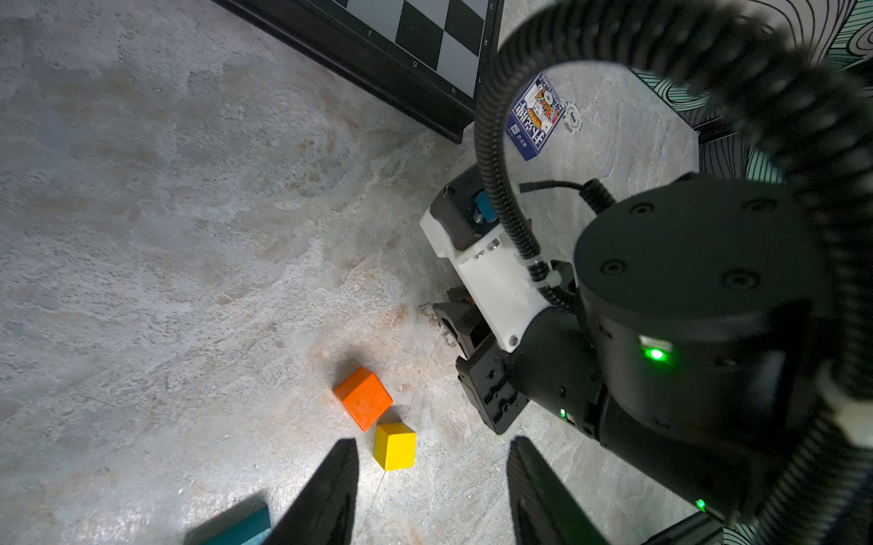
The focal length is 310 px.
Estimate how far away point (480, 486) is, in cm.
30.6
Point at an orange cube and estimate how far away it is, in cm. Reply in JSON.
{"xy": [363, 398], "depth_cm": 22.1}
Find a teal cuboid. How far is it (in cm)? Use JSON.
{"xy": [241, 527], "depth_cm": 19.9}
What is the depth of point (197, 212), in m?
0.202
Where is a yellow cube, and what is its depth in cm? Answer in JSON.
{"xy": [394, 445], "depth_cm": 23.6}
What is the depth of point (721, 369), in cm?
8.9
